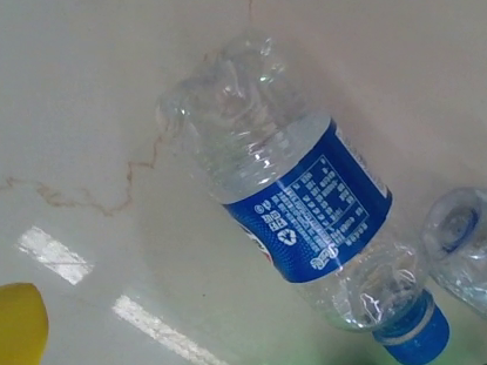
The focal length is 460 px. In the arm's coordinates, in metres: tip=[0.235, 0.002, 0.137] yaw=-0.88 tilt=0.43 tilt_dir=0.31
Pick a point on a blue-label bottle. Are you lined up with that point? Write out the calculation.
Blue-label bottle: pixel (302, 207)
Spot straight below the gripper: (238, 220)
Error right in the image ≈ 0.021 m
Error up in the image ≈ 0.006 m
Image right, in the arm's axes = (cos(yaw), sin(yaw)) = (cos(-0.88), sin(-0.88)) = (0.637, -0.771)
Image up, in the arm's axes = (-sin(yaw), cos(yaw)) = (0.771, 0.637)
Move = error right × image right + error up × image up = 0.021 × (0.637, -0.771) + 0.006 × (0.771, 0.637) = (0.018, -0.012) m
Target = tip + move = (0.235, 0.002) + (0.018, -0.012) = (0.253, -0.010) m
Distance to move = √(0.018² + (-0.012)²) = 0.022 m
Lined up (within 0.02 m)? 0.022 ≥ 0.02, so no
